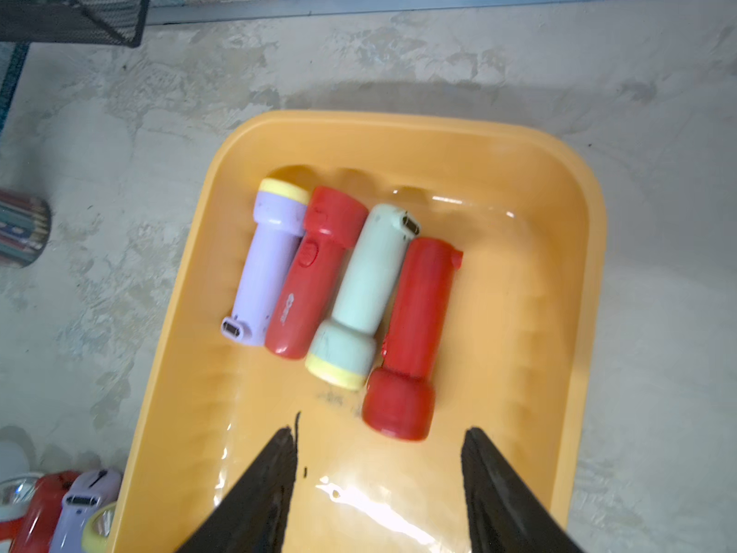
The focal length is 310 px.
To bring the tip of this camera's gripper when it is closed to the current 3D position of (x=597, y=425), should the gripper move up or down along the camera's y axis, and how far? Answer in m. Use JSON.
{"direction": "down", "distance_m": 0.040}

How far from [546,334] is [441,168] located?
0.125m

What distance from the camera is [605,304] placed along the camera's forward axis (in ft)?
0.666

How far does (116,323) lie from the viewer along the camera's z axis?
335mm

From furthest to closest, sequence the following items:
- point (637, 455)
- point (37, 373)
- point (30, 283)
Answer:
point (30, 283) > point (37, 373) > point (637, 455)

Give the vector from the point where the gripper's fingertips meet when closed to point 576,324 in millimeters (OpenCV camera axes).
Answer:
(101, -28, 57)

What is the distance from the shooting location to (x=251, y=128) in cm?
22.4

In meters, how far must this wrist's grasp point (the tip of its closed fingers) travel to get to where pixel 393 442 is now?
0.154

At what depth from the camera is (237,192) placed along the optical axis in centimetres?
24.6

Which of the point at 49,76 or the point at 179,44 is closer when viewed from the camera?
the point at 179,44

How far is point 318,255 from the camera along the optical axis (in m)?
0.229

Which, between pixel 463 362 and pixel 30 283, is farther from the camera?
pixel 30 283

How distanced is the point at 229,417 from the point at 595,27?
1.367 ft

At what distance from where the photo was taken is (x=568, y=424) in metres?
0.146

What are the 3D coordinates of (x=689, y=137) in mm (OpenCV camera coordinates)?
(217, -88, 201)

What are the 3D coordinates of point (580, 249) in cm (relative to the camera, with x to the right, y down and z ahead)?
(11.4, -1.3, 16.2)

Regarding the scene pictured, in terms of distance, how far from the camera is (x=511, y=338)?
0.713 feet

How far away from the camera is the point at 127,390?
31.9cm

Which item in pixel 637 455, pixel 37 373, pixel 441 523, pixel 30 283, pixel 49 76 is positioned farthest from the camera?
pixel 49 76

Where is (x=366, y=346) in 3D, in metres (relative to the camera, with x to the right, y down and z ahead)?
(-0.001, 0.044, 0.208)

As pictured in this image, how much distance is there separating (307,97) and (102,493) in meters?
0.378

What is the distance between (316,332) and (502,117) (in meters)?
0.213

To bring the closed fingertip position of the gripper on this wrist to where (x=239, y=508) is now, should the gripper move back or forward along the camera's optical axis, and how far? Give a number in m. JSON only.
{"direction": "back", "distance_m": 0.029}

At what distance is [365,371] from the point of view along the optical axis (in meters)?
0.209

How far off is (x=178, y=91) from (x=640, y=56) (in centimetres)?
43.8

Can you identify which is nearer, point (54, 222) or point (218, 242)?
point (218, 242)
